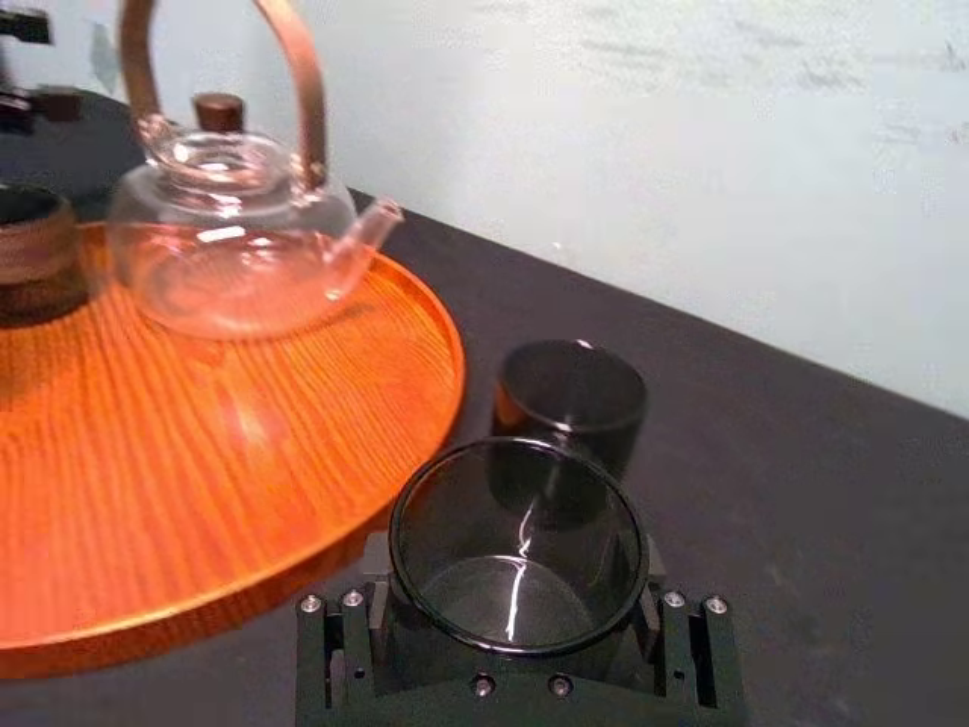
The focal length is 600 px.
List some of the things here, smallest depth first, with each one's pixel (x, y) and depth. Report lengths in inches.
1. round orange wooden tray: [161, 489], 10.0 in
2. clear glass teapot: [223, 232], 12.4 in

